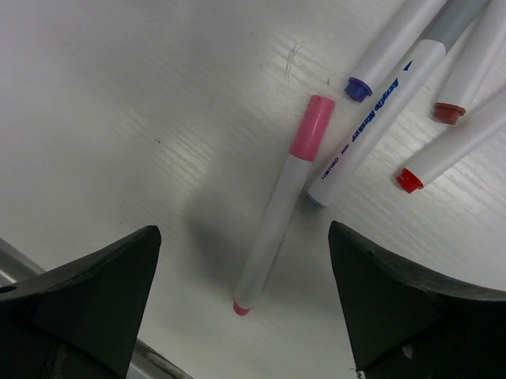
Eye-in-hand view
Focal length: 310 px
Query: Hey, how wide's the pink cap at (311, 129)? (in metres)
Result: My estimate is 0.012 m.
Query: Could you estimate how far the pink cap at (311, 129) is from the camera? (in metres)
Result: About 0.150 m from the camera.
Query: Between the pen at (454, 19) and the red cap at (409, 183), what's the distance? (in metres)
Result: It's about 0.073 m.
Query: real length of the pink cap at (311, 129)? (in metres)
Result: That's around 0.031 m.
